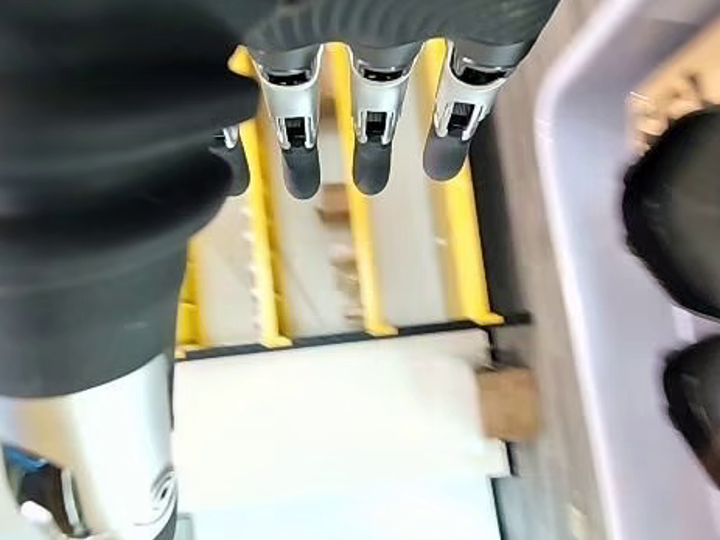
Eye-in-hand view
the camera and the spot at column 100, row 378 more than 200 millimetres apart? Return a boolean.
false
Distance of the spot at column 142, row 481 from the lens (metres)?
0.077 metres
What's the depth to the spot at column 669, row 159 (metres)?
0.344 metres
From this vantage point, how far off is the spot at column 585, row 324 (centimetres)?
45.1 centimetres
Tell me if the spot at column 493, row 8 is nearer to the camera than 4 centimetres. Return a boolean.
false
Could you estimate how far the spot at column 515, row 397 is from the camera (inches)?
52.7 inches
